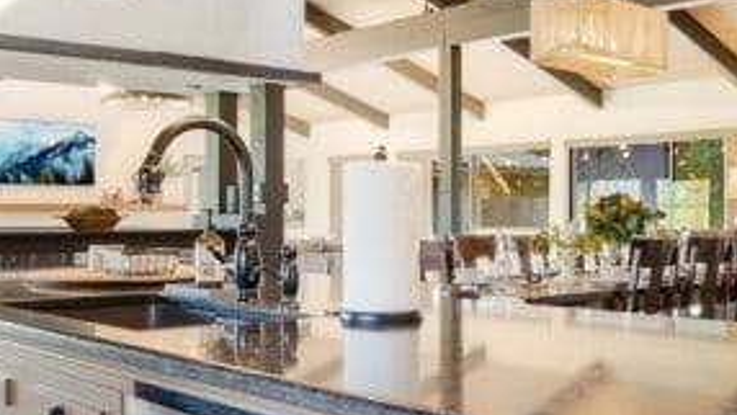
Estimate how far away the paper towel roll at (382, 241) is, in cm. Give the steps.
Endpoints: (382, 158), (382, 325)
True size ≈ 31.6 cm
Apparent size = 325 - 158 = 167 px
Focal length ≈ 990 px
Depth = focal length · true size / apparent size = 990 · 31.6 / 167 = 187.3 cm
